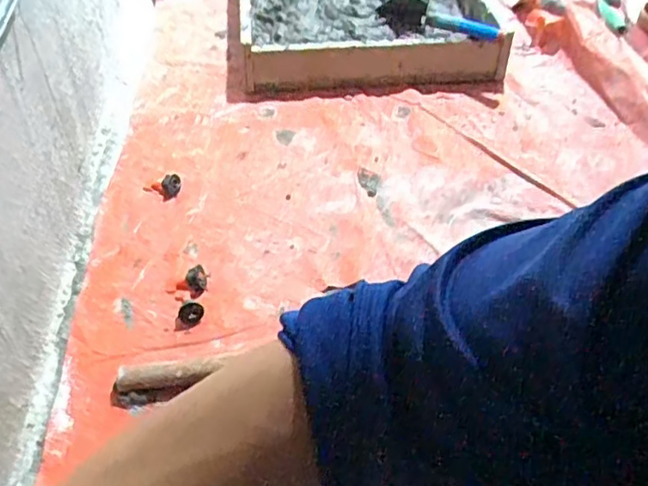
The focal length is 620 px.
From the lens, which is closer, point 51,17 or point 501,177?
point 51,17

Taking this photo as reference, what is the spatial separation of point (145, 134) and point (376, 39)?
0.533 meters

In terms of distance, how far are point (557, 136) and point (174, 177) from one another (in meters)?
0.712

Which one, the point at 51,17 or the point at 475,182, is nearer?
the point at 51,17

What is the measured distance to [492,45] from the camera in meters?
1.294

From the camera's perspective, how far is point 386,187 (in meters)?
1.064

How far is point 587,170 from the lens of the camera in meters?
1.120

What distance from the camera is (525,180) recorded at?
43.34 inches

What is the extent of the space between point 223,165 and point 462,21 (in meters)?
0.650

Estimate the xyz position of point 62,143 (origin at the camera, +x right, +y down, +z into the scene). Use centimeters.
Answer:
(-38.4, -14.6, 90.5)

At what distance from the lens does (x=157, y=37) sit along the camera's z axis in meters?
1.411

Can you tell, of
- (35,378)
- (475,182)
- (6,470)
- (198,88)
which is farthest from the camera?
(198,88)

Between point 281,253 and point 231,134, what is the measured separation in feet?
1.056

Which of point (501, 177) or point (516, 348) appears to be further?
point (501, 177)

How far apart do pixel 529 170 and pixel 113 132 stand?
0.768 meters

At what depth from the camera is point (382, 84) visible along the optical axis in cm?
126.5

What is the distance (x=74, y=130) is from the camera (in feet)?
3.183

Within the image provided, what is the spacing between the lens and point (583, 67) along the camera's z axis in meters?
1.229

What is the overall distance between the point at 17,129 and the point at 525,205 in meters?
0.784

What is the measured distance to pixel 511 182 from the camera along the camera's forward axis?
43.16 inches

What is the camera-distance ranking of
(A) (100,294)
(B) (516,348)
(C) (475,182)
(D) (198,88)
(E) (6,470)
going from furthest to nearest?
(D) (198,88) > (C) (475,182) > (A) (100,294) > (E) (6,470) > (B) (516,348)

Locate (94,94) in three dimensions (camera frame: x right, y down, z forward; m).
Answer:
(-0.407, -0.265, 1.098)

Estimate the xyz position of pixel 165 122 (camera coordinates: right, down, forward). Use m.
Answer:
(-0.300, -0.228, 1.167)
